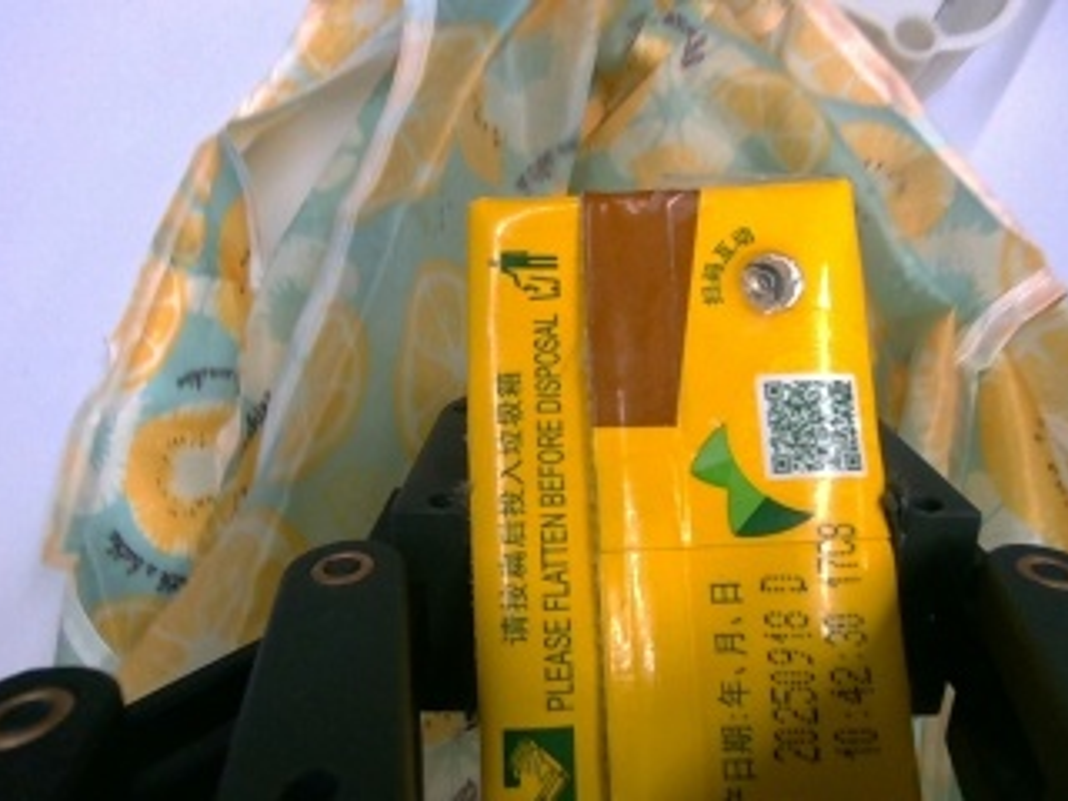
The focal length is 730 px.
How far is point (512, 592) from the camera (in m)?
0.07
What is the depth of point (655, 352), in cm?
7.6
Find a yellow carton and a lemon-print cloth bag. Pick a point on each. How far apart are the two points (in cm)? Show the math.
Yellow carton: at (689, 625), depth ≈ 7.2 cm
Lemon-print cloth bag: at (432, 105), depth ≈ 14.7 cm
Difference across the image ≈ 9.3 cm
Depth difference = 14.7 - 7.2 = 7.5 cm
Distance = √(difference across the image² + depth difference²) = √(9.3² + 7.5²) = 11.9 cm
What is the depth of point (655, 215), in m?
0.08
